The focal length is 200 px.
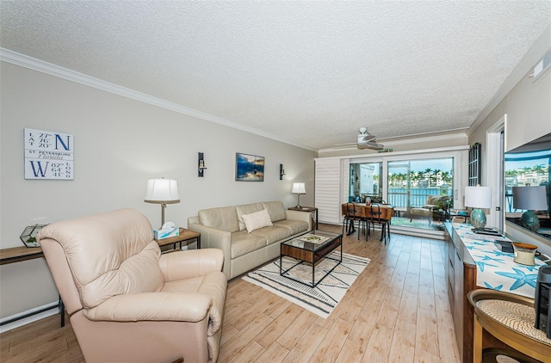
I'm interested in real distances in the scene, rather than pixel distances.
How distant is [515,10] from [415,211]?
15.8 feet

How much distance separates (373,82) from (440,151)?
12.2 ft

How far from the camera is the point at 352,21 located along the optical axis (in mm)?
1424

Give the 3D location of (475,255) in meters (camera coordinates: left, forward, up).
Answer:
(-1.59, 1.60, -0.58)

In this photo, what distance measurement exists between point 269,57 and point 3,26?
80.9 inches

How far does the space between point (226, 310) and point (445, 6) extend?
3.08 m

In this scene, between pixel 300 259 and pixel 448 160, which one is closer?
pixel 300 259

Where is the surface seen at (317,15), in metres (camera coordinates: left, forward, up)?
(-0.29, 1.38, 1.14)

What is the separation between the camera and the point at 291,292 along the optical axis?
242cm

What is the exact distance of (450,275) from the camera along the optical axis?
2307mm

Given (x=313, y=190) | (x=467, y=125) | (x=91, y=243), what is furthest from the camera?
(x=313, y=190)

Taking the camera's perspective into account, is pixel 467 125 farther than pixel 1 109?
Yes

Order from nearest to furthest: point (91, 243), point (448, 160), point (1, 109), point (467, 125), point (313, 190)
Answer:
point (91, 243)
point (1, 109)
point (467, 125)
point (448, 160)
point (313, 190)

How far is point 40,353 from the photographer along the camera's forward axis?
1.59 m

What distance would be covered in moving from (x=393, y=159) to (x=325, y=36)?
472 cm

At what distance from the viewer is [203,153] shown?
136 inches

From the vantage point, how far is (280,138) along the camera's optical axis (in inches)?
202

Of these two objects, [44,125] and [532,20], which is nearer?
[532,20]

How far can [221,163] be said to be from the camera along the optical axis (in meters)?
3.79

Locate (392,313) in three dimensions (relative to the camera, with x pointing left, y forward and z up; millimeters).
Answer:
(-1207, 2080, -1367)

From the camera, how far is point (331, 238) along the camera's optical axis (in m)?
3.03

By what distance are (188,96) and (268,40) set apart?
5.26ft

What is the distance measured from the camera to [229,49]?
1746 mm
